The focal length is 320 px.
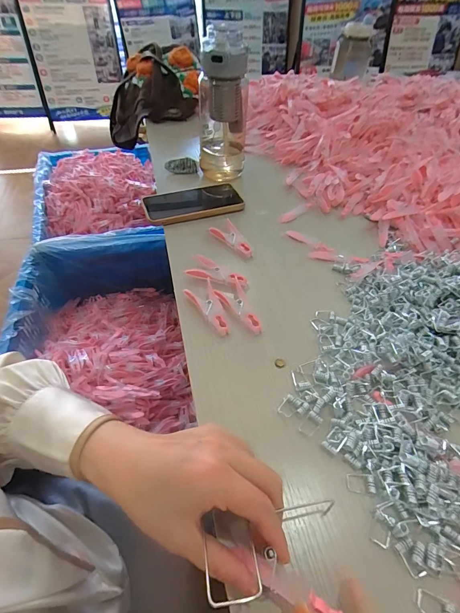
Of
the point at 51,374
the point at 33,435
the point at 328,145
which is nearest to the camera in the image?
the point at 33,435

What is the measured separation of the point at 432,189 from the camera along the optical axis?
1.670 ft

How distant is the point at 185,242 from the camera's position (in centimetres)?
48.3

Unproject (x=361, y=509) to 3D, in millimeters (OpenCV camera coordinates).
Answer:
(103, 160, 254)

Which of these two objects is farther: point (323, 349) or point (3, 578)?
point (323, 349)

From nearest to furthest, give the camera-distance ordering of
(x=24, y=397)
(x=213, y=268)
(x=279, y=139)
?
(x=24, y=397) → (x=213, y=268) → (x=279, y=139)

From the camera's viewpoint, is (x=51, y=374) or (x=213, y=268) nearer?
(x=51, y=374)

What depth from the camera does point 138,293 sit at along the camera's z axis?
109.5cm

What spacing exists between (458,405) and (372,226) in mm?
302

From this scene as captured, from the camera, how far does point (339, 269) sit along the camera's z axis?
0.436 meters

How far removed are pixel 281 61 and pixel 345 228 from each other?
2287 millimetres

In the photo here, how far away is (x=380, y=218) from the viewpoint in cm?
49.3

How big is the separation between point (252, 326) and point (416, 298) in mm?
193

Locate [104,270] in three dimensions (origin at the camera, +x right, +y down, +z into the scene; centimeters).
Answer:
(-40.0, -11.4, 102.8)

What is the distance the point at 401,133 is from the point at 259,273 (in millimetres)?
480

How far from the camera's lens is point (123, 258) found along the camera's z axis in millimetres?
1005

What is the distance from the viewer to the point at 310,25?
6.576 feet

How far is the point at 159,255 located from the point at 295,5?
79.26 inches

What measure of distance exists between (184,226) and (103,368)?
45.9 cm

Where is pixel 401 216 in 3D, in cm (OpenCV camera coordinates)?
(26.1, -13.6, 49.1)

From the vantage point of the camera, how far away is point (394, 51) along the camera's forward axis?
212.7 centimetres

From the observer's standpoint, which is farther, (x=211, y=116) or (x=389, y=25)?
(x=389, y=25)

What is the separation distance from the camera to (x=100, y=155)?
1.267 meters
